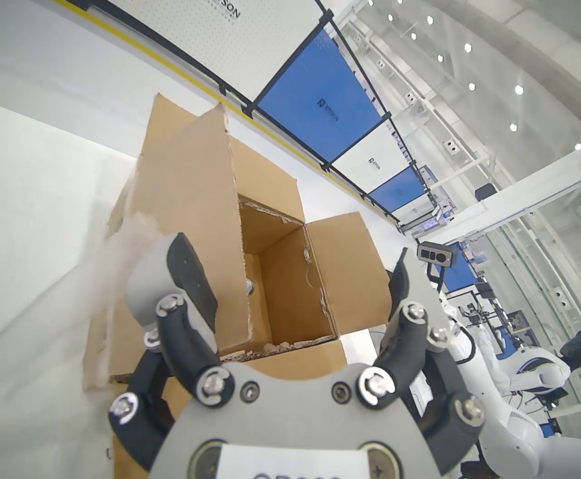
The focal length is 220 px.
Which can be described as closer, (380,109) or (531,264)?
(380,109)

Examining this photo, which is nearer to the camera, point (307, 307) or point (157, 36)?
point (307, 307)

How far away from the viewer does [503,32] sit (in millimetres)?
4115

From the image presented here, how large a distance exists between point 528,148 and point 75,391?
27.440ft

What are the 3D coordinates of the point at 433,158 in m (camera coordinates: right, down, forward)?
(3.883, -2.322, 6.075)

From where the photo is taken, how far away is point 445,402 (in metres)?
0.065

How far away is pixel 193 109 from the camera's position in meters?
1.672

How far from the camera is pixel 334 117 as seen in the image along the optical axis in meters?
2.682

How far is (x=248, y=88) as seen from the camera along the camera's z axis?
212.7 centimetres

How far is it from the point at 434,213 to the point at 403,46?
4.703 metres

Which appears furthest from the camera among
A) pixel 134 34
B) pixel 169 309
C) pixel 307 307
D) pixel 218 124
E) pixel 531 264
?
pixel 531 264

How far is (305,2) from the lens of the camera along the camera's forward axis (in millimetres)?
1630

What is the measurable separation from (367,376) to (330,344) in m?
0.303

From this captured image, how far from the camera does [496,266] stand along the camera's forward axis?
6045 millimetres

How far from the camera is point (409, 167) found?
398.4 centimetres

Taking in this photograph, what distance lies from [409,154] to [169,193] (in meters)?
4.241

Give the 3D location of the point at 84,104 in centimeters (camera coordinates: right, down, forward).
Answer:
(-107.3, -68.2, 100.3)

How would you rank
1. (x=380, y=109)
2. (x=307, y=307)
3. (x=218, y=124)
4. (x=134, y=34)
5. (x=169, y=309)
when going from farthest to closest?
(x=380, y=109) → (x=134, y=34) → (x=307, y=307) → (x=218, y=124) → (x=169, y=309)

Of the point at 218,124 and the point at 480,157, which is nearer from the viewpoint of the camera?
the point at 218,124

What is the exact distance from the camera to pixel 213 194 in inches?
7.51

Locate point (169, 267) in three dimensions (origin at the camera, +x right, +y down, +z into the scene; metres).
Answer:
(-0.050, 0.011, 0.084)

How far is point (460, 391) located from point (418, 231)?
738.8 centimetres

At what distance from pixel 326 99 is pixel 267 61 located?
2.576 feet
